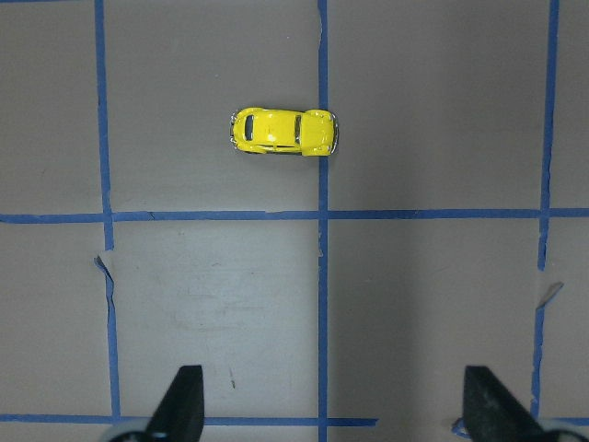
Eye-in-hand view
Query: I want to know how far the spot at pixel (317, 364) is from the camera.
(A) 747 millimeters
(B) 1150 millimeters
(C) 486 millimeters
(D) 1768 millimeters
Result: C
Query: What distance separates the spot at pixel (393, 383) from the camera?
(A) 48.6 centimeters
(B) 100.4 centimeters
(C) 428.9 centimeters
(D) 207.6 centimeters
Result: A
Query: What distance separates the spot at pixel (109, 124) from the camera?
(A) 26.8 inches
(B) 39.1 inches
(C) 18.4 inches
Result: C
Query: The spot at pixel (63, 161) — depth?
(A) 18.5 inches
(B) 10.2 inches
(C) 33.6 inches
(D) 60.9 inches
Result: A
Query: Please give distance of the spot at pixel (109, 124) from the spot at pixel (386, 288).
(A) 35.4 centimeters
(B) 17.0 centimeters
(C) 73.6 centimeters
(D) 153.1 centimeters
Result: A
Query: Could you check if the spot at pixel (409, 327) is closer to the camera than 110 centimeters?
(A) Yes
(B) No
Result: A
